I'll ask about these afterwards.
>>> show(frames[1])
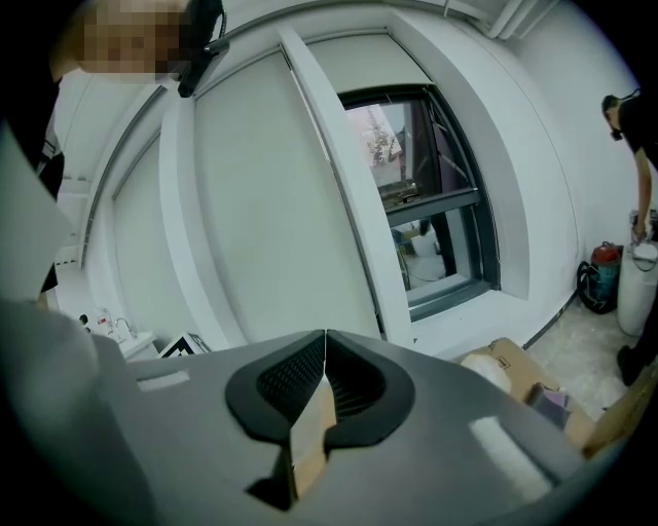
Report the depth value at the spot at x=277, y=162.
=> 27.3 inches
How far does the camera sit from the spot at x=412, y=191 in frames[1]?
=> 54.5 inches
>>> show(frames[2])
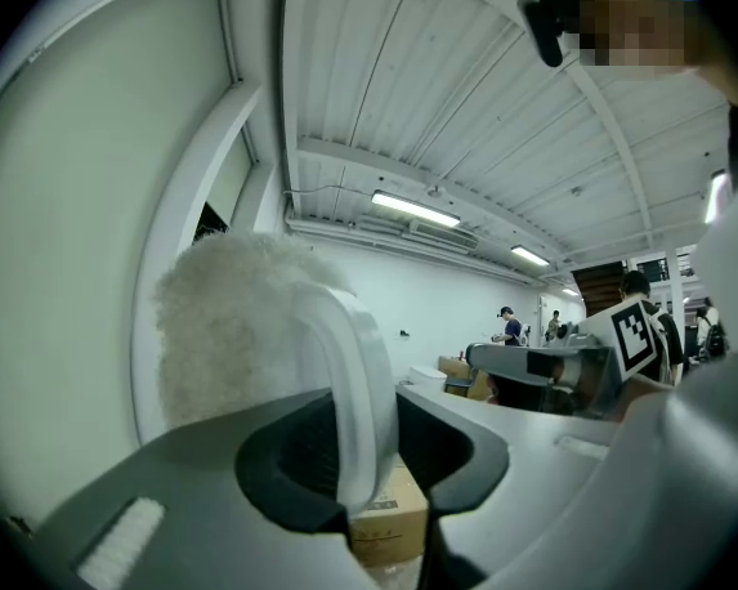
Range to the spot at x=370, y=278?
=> 133.9 inches
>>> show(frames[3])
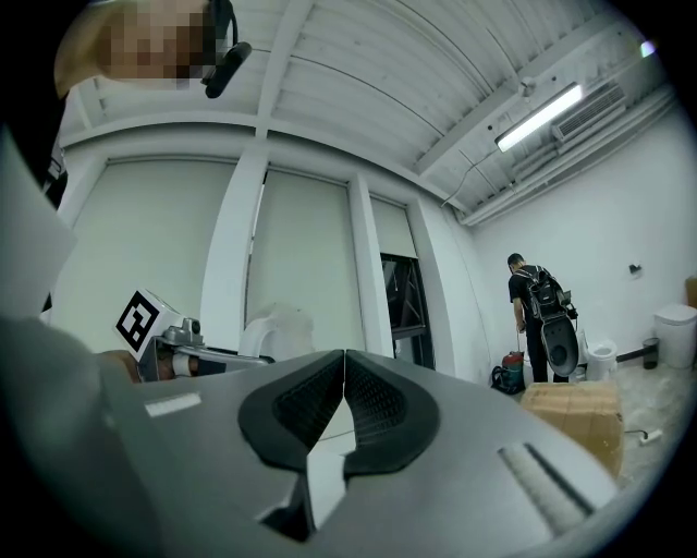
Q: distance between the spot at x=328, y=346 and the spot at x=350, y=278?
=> 20.7 inches
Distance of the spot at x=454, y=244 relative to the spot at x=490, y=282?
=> 41.3 inches
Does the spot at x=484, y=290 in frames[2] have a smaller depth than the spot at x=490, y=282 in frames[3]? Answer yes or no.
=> no
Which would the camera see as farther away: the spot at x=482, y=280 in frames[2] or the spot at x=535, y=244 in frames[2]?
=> the spot at x=482, y=280 in frames[2]
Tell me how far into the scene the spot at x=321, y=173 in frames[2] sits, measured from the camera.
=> 85.5 inches
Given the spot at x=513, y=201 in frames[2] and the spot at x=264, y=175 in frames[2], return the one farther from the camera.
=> the spot at x=513, y=201 in frames[2]
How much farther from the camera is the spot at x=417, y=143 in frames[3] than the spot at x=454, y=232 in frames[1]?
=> 15.8 inches
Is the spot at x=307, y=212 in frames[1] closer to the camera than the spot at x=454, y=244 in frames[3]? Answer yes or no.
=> yes
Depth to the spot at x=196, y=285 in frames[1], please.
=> 26.7 inches
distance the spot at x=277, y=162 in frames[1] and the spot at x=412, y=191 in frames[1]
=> 52.3 inches
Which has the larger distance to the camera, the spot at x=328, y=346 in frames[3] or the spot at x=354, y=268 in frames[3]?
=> the spot at x=354, y=268 in frames[3]
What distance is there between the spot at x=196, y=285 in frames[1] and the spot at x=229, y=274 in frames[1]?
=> 7.4 inches
